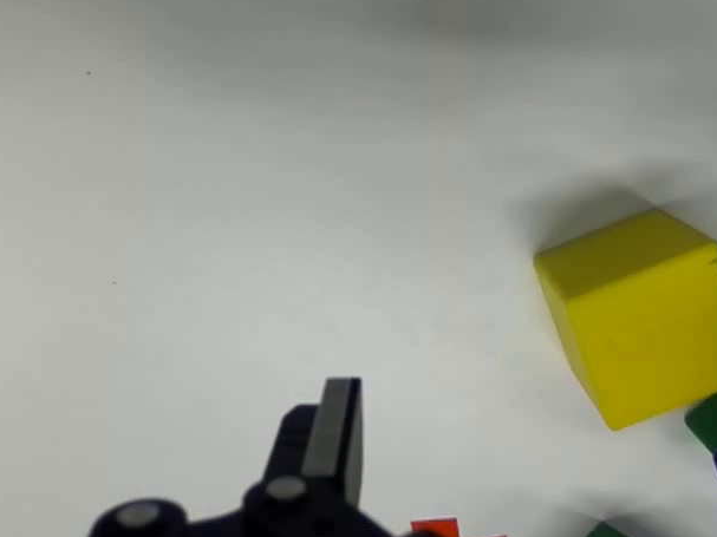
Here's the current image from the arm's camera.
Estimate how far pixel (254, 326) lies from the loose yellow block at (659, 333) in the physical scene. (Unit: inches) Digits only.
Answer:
5.5
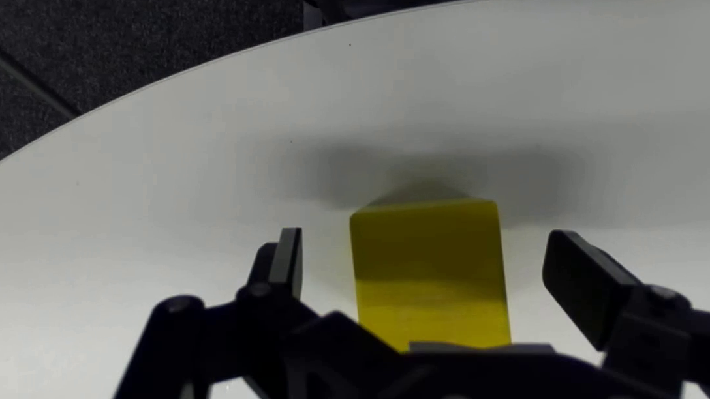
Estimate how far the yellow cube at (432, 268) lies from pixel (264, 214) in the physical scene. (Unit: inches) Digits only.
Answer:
3.5
